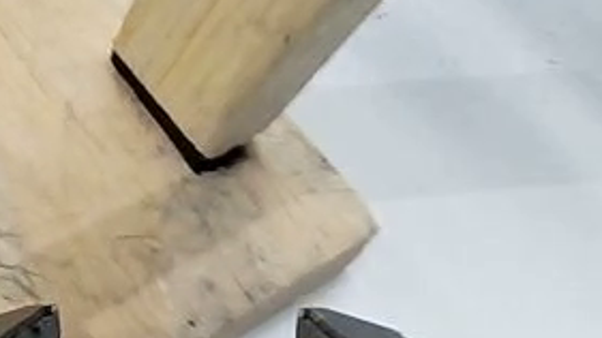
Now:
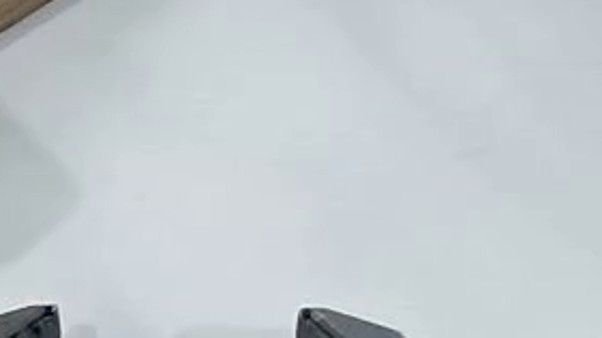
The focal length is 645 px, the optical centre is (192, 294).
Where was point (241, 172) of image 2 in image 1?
out of view
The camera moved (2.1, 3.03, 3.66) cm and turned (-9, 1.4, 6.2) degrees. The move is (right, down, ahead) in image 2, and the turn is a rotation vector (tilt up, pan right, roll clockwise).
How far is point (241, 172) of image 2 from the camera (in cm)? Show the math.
In image 1: out of view, so can't triangulate
Depth: about 13.8 cm
